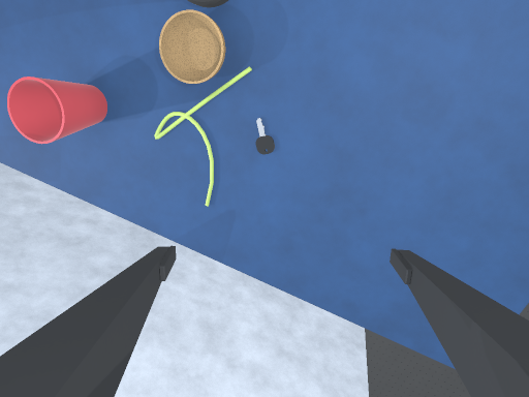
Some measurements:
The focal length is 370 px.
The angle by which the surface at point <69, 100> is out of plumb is 7°.
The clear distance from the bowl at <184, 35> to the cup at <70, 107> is 114 millimeters.
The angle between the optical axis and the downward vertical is 22°.
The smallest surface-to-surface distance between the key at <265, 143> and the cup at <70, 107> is 215 millimeters.
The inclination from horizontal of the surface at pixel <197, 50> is 0°.
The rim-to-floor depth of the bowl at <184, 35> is 30 millimeters.
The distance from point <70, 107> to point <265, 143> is 238 millimeters.
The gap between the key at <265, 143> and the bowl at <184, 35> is 75 millimeters.
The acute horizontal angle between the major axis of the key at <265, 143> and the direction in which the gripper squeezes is 76°.
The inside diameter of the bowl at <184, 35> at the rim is 76 millimeters.
